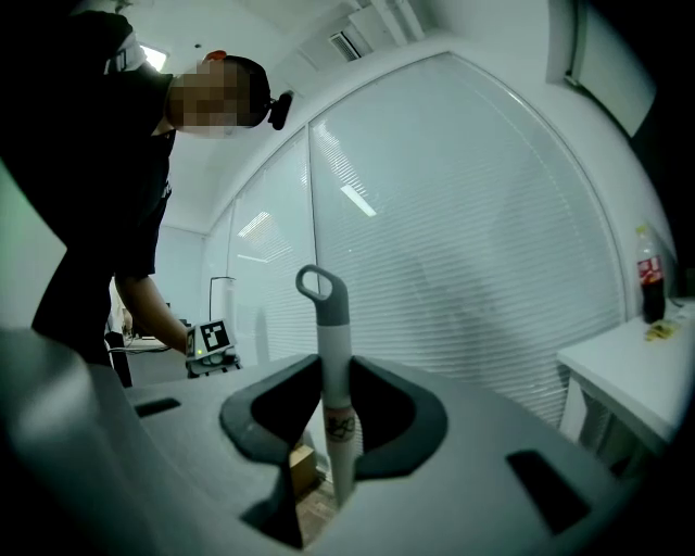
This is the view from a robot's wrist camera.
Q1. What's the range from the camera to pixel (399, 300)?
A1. Around 20.7 inches.

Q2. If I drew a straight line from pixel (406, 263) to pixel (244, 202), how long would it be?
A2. Around 59.8 inches.

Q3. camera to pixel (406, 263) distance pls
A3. Around 20.6 inches.

